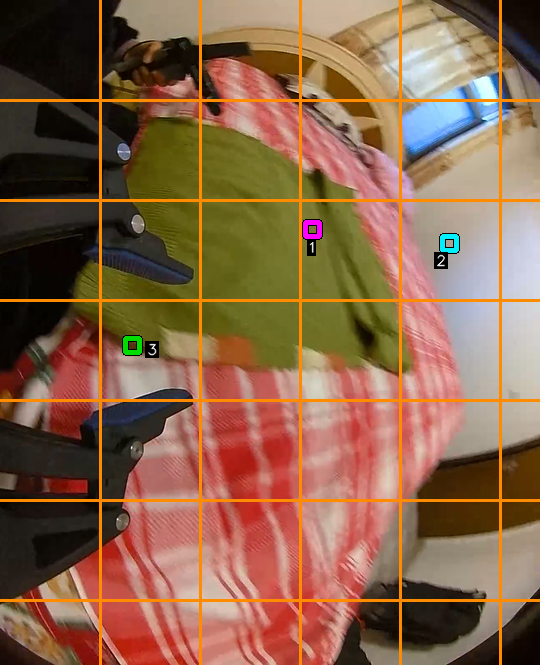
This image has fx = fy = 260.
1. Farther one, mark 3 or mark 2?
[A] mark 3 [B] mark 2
B
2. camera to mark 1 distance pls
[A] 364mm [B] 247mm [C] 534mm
A
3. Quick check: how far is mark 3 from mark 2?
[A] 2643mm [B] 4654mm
A
